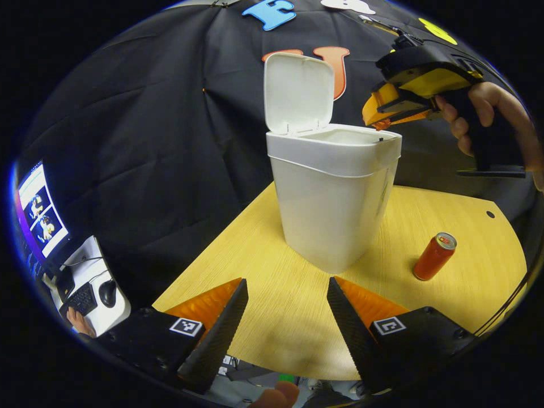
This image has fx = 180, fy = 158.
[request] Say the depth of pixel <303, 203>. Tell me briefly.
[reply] Pixel <303, 203> has a depth from the camera of 29.7 centimeters.
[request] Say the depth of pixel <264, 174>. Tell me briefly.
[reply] Pixel <264, 174> has a depth from the camera of 73.8 centimeters.
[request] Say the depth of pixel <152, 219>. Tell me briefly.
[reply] Pixel <152, 219> has a depth from the camera of 60.8 centimeters.
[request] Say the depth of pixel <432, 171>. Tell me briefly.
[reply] Pixel <432, 171> has a depth from the camera of 45.8 centimeters.
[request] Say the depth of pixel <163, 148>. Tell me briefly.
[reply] Pixel <163, 148> has a depth from the camera of 55.2 centimeters.
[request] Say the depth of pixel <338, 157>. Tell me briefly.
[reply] Pixel <338, 157> has a depth from the camera of 19.5 centimeters.
